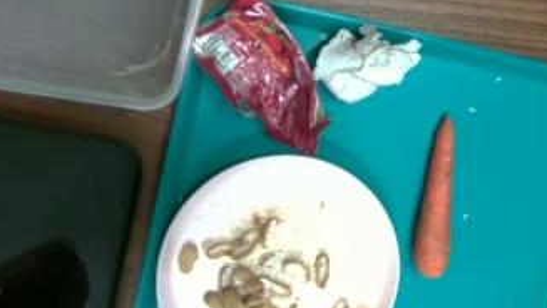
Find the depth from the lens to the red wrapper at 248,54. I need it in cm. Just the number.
40.7
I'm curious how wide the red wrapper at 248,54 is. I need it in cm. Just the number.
6.5
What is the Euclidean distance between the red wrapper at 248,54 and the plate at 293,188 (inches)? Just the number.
4.4
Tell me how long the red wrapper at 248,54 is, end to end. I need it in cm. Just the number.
11.7
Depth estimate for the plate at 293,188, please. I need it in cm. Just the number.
42.8
